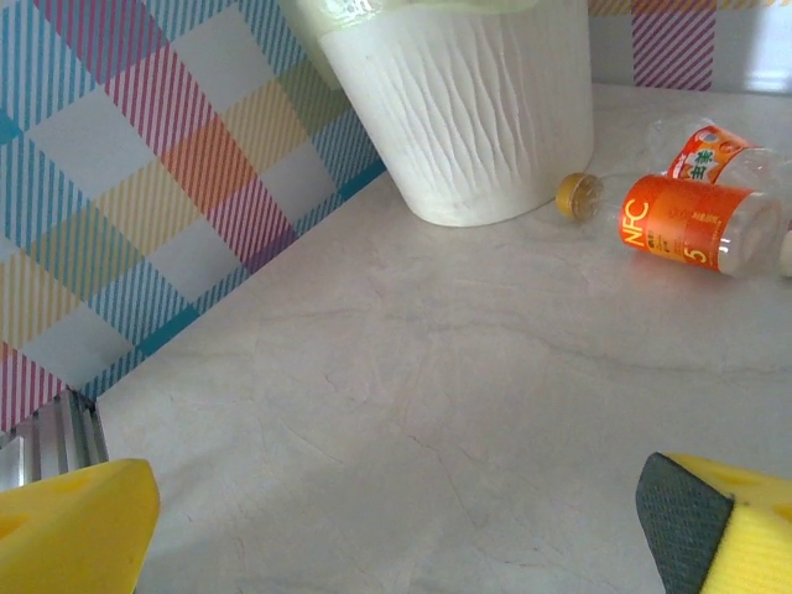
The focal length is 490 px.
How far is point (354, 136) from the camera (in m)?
0.695
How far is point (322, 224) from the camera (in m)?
0.631
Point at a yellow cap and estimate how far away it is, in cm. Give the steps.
Position in the image: (576, 197)
Opposite edges: (571, 216), (584, 174)
Size in pixels = sqrt((584 - 571)^2 + (216 - 174)^2) = 44 px
Physical size: about 3.8 cm
Depth = focal length * physical size / size in pixels = 490 * 3.8 / 44 = 42.3 cm
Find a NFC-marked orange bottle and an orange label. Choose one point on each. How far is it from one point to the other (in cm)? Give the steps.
NFC-marked orange bottle: at (730, 232), depth: about 31.3 cm
Orange label: at (675, 219), depth: about 33.8 cm
Offset in the image plane: about 2.5 cm
Depth offset = 33.8 - 31.3 = 2.5 cm
Distance = sqrt(offset in the image plane^2 + depth offset^2) = sqrt(2.5^2 + 2.5^2) = 3.5 cm
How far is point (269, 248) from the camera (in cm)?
68.7
